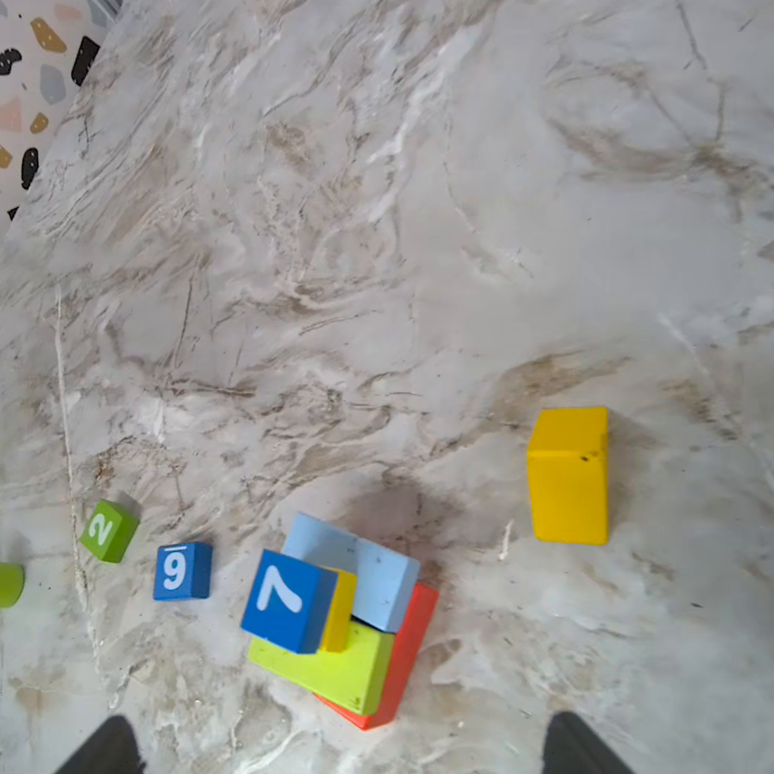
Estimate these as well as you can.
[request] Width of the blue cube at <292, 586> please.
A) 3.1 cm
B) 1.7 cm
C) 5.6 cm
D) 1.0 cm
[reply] A) 3.1 cm
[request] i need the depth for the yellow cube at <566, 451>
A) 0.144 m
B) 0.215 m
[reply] B) 0.215 m
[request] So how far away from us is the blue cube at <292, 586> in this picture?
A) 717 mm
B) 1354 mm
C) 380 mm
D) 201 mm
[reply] D) 201 mm
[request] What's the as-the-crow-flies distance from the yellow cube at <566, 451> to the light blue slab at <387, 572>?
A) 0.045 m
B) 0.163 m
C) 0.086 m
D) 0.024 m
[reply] C) 0.086 m
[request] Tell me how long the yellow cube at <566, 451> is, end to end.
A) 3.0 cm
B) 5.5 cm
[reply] B) 5.5 cm
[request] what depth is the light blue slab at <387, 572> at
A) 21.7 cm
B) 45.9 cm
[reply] A) 21.7 cm
